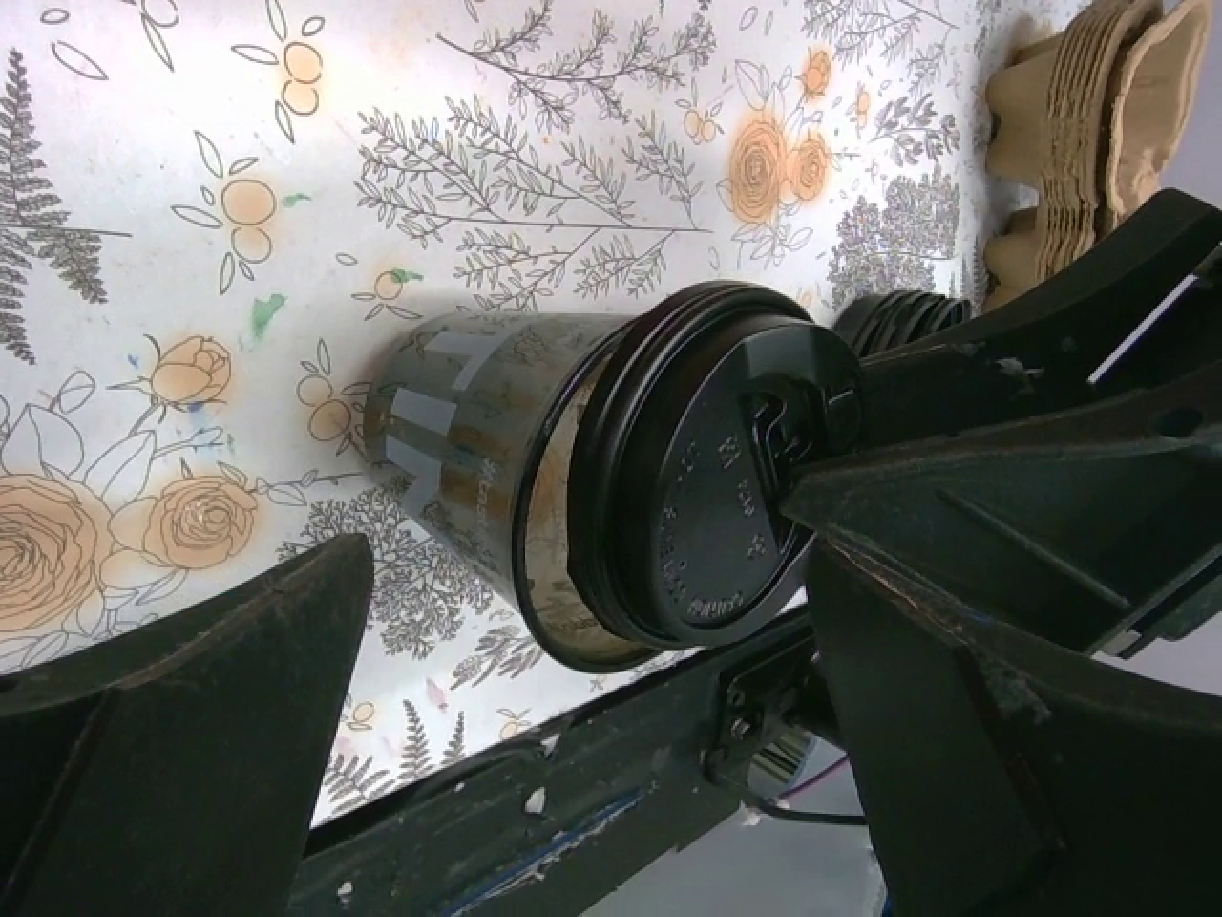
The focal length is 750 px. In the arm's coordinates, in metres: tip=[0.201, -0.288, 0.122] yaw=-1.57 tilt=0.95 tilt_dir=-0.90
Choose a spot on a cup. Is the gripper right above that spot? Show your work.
Cup: pixel (478, 459)
Going straight down, the gripper lands at: (585, 554)
Error right in the picture ≈ -0.003 m
Error up in the picture ≈ 0.014 m
Picture right, in the arm's axes = (cos(yaw), sin(yaw)) = (cos(-1.57), sin(-1.57)) = (0.001, -1.000)
Picture up, in the arm's axes = (-sin(yaw), cos(yaw)) = (1.000, 0.001)
Move = error right × picture right + error up × picture up = -0.003 × (0.001, -1.000) + 0.014 × (1.000, 0.001) = (0.014, 0.003) m
Goal = tip + move = (0.201, -0.288) + (0.014, 0.003) = (0.215, -0.285) m
Distance to move = √(0.014² + 0.003²) = 0.014 m
Lined up (within 0.02 m)? 0.014 < 0.02, so yes
